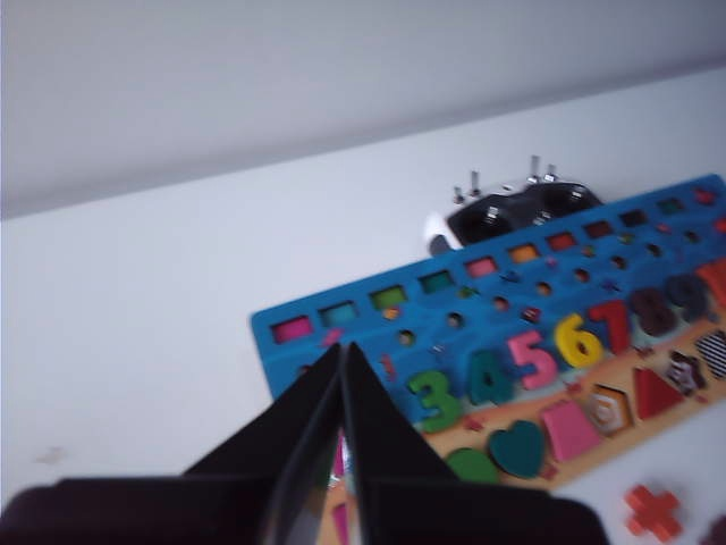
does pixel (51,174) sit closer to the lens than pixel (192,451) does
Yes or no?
no
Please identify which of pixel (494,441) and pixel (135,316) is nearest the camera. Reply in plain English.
Of pixel (494,441) and pixel (135,316), the shallower in depth is pixel (494,441).
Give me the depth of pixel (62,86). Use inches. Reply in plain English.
Measured from the camera, pixel (62,86) is 16.6 inches away.
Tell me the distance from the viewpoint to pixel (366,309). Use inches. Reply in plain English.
The estimated depth of pixel (366,309) from the camera is 16.1 inches.
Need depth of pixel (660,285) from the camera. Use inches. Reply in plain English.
Pixel (660,285) appears at a camera distance of 18.2 inches.
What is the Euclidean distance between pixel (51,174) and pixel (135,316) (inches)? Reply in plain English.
The straight-line distance between pixel (51,174) and pixel (135,316) is 6.3 inches.
